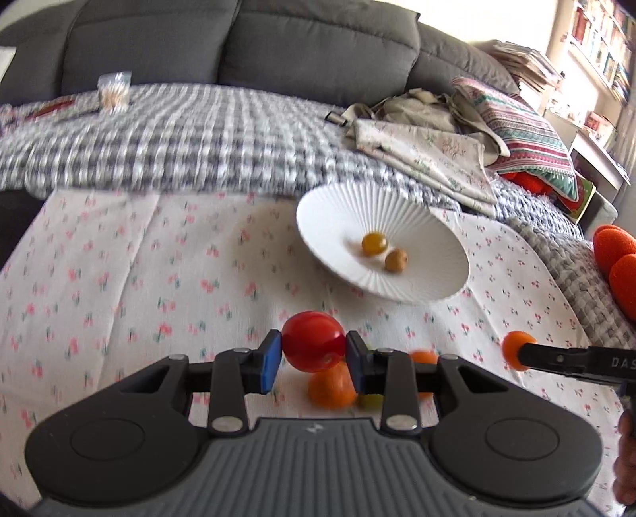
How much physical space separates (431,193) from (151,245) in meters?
0.437

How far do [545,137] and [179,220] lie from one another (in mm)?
885

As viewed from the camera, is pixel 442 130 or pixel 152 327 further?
pixel 442 130

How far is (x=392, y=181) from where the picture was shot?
1.496ft

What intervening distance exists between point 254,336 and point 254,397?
5.7 cm

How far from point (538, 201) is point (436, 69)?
56.2cm

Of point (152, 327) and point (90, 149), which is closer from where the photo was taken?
point (152, 327)

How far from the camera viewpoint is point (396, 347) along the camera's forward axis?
10.49 inches

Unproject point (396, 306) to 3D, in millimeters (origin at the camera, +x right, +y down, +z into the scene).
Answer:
(89, 43, 306)

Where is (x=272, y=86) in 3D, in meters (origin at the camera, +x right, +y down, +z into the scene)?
(-0.119, -0.517, 0.732)

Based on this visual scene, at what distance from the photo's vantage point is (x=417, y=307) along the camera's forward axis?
310 mm

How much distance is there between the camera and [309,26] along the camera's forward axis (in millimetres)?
671

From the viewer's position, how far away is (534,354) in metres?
0.156

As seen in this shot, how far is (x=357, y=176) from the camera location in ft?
1.434

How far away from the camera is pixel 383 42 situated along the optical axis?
71.4cm

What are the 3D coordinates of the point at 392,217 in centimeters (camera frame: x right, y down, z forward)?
(11.0, -6.8, 39.7)

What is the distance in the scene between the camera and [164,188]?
1.166 feet

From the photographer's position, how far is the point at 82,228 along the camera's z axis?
0.283 m

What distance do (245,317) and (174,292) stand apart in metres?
0.074

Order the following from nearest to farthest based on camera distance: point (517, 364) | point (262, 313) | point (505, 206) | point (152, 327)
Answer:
point (517, 364) → point (152, 327) → point (262, 313) → point (505, 206)

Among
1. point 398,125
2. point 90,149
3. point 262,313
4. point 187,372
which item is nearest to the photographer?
point 187,372

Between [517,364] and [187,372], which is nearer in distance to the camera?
[187,372]

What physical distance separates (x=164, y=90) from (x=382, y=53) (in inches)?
25.55
